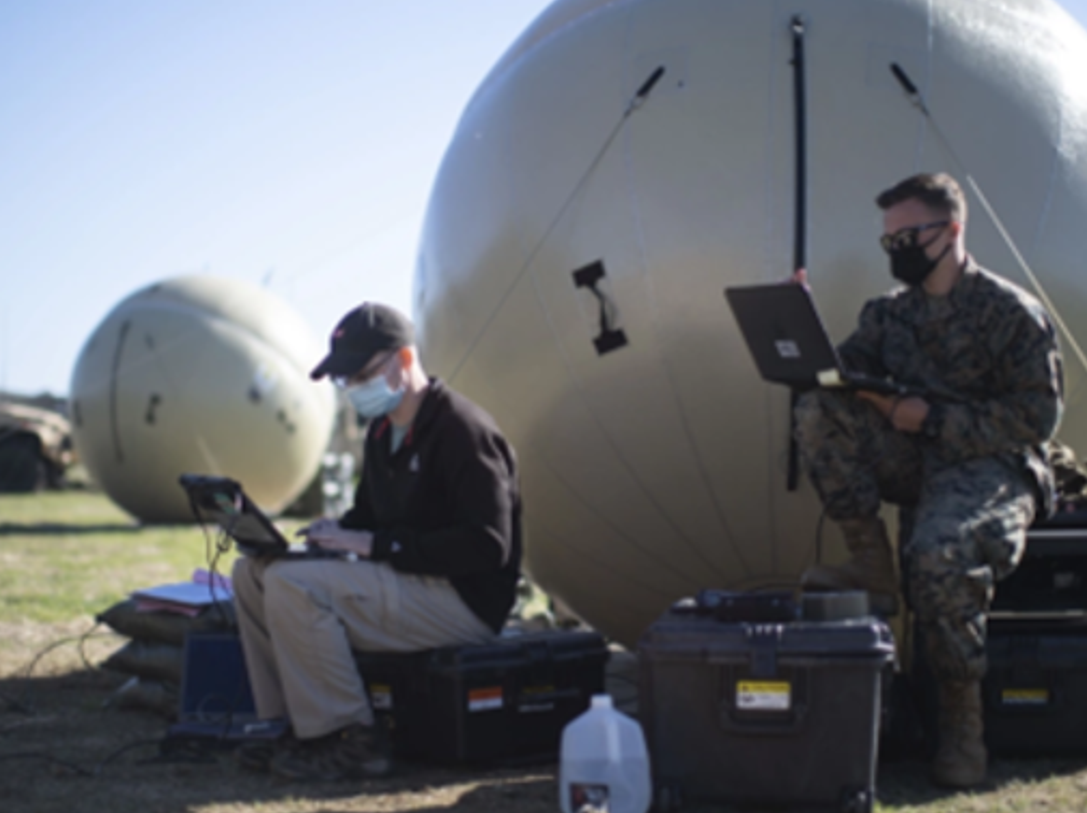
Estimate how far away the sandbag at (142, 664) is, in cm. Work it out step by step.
Endpoints: (101, 663), (181, 677)
Actual size: about 32.0 cm
Apparent size = sqrt((181 - 101)^2 + (677 - 663)^2) = 81 px
Focal length: about 1350 px
Distance from the camera = focal length * actual size / apparent size = 1350 * 32.0 / 81 = 533.3 cm
